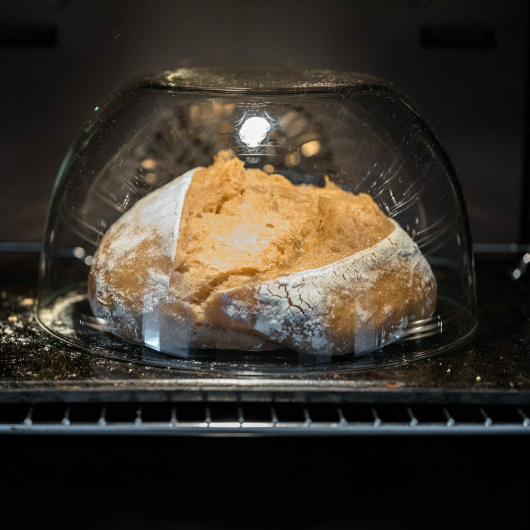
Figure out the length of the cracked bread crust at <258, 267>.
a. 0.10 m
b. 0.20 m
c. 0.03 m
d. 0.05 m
b
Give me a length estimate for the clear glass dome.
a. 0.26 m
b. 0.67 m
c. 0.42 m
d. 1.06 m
a
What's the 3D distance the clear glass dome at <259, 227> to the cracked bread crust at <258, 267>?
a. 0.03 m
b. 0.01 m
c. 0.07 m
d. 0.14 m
a
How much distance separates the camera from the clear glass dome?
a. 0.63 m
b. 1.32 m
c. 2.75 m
a
